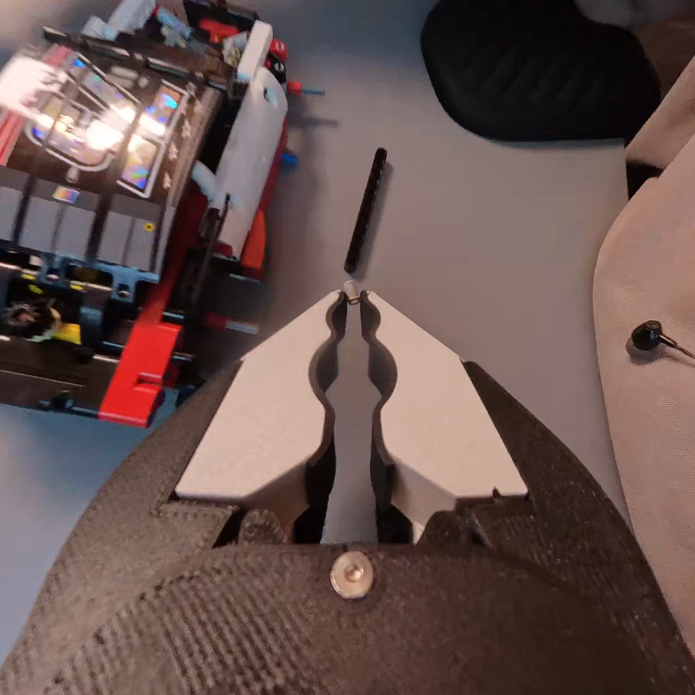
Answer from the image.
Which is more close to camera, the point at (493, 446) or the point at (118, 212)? The point at (493, 446)
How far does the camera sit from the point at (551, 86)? 24.1 cm
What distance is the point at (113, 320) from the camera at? 13.7 cm
